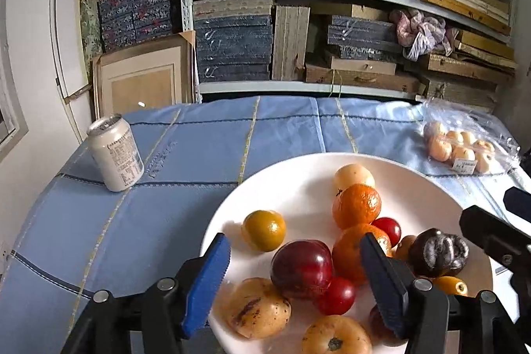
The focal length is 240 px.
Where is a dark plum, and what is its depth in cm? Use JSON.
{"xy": [301, 269], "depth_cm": 13.5}
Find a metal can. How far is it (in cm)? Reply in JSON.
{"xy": [116, 153], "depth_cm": 23.0}
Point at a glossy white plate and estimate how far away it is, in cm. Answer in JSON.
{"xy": [302, 182], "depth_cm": 26.2}
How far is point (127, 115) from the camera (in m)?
0.43
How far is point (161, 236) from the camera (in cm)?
21.6
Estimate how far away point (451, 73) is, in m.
0.98
